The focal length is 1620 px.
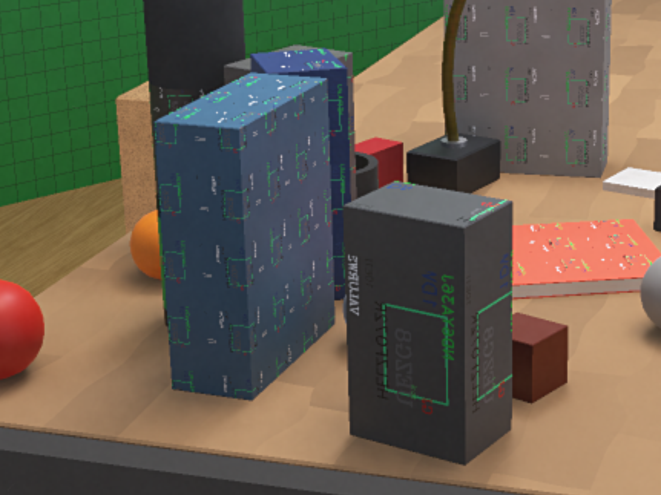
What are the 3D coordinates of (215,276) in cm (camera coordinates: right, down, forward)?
(-8.1, 2.1, 115.9)

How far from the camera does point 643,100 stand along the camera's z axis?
1.980m

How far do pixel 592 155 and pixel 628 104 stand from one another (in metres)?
0.315

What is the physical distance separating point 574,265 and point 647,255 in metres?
0.071

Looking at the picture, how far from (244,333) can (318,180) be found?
15.2 centimetres

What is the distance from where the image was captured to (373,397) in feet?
3.606

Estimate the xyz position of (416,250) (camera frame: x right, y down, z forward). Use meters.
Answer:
(0.055, 0.002, 1.043)

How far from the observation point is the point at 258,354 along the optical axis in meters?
1.181

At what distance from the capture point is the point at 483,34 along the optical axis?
1659 millimetres

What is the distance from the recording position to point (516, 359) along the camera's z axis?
3.795ft

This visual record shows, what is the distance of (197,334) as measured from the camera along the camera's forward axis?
46.48 inches

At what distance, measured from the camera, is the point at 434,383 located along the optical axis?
1.065 meters

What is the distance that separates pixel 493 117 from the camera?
1.685 m

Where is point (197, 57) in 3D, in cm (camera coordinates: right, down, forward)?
(-11.6, -16.6, 142.3)

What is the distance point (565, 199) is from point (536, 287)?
0.274 m

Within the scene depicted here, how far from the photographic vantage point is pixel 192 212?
3.770 feet
